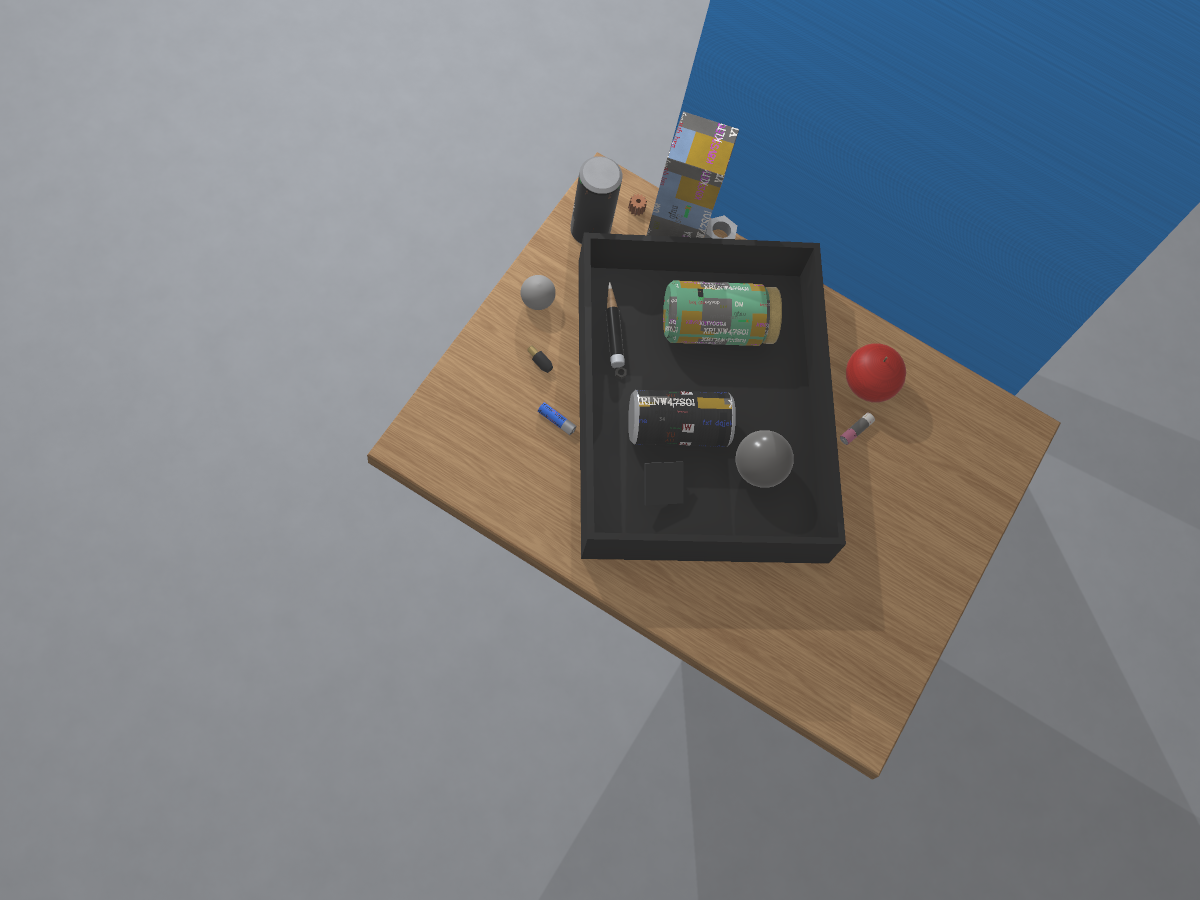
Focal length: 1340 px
Not the pixel distance, the real one: how far is the gear at (637, 204) from the point at (964, 349)?
Answer: 81 centimetres
Is the camera more than 110 centimetres away from the gear at (637, 204)?
Answer: yes
Looking at this photo, what's the depth of the battery at (857, 428)?
Answer: 168 centimetres
what depth is the point at (669, 268) at
Answer: 174 centimetres
From this vantage point, how far off is the ball at (764, 458)?
Answer: 159 centimetres
Depth of the point at (54, 786) from the viewer?
Answer: 204 centimetres
Which of the marker at (614, 331) and the point at (235, 804) is at the front, depth-wise?
Answer: the marker at (614, 331)
I need to know which is nearer the camera, the point at (647, 249) or the point at (107, 156).
Answer: the point at (647, 249)
